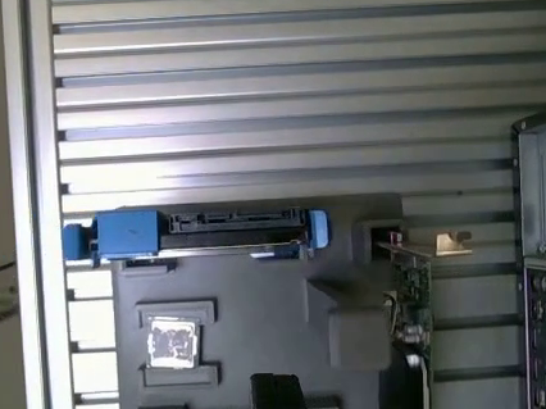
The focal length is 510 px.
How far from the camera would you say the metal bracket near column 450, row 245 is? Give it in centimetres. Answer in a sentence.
Seen from the camera, the metal bracket near column 450, row 245 lies at a depth of 25.9 centimetres.
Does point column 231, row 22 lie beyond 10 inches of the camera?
Yes
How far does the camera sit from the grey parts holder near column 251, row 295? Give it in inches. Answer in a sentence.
From where the picture was taken, the grey parts holder near column 251, row 295 is about 14.4 inches away.
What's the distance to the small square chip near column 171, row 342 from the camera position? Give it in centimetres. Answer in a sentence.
The small square chip near column 171, row 342 sits 35.1 centimetres from the camera.
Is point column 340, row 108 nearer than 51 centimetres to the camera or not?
Yes
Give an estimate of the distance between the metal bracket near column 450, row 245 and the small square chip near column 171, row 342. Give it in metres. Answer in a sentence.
The vector from the metal bracket near column 450, row 245 to the small square chip near column 171, row 342 has a length of 0.201 metres.
